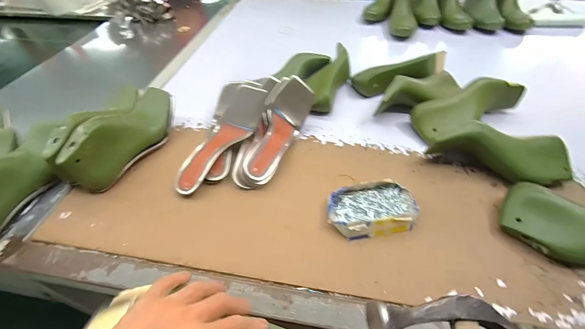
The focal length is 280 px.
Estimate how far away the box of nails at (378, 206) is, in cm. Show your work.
Opposite edges: (327, 219), (417, 203)
True size ≈ 14.0 cm
Size in the image = √((417 - 327)² + (219 - 203)²) = 91 px
Depth = focal length × true size / size in the image = 280 × 14.0 / 91 = 43.1 cm
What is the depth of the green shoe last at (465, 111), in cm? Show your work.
Opposite edges: (419, 136), (524, 86)
True size ≈ 23.3 cm
Size in the image = √((524 - 419)² + (136 - 86)²) = 116 px
Depth = focal length × true size / size in the image = 280 × 23.3 / 116 = 56.2 cm
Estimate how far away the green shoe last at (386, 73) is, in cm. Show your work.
Opposite edges: (352, 87), (446, 52)
True size ≈ 23.6 cm
Size in the image = √((446 - 352)² + (87 - 52)²) = 100 px
Depth = focal length × true size / size in the image = 280 × 23.6 / 100 = 66.1 cm
